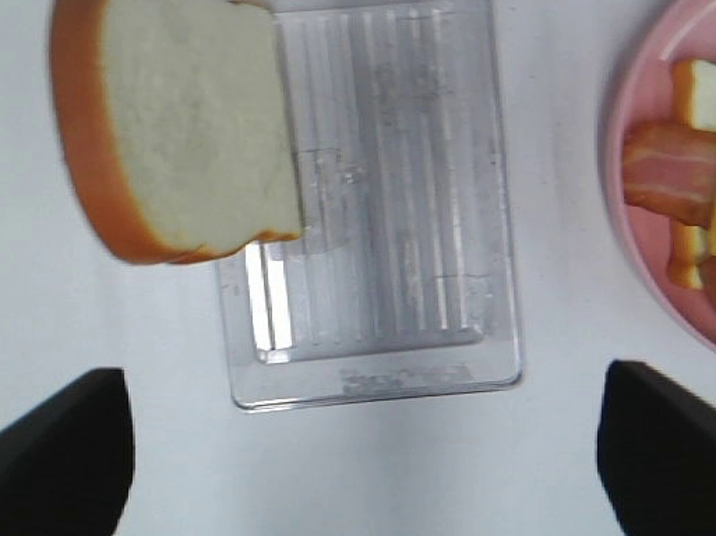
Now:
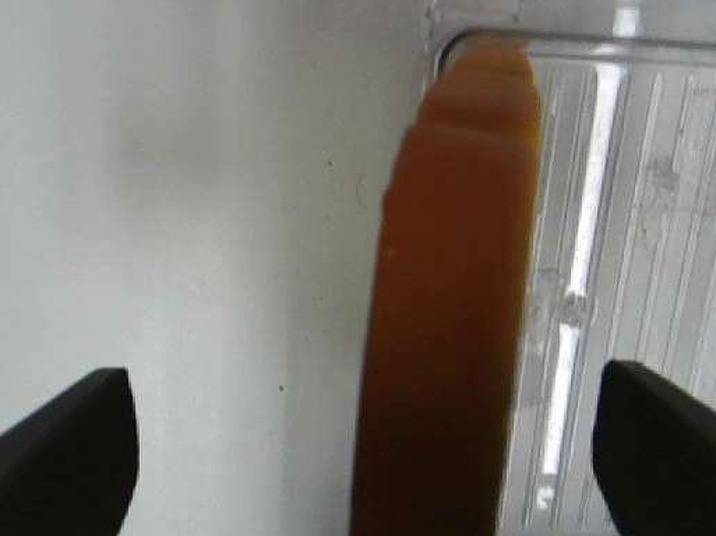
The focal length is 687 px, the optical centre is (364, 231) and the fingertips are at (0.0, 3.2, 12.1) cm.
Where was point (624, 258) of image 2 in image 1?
[377, 134]
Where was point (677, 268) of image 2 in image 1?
[417, 136]
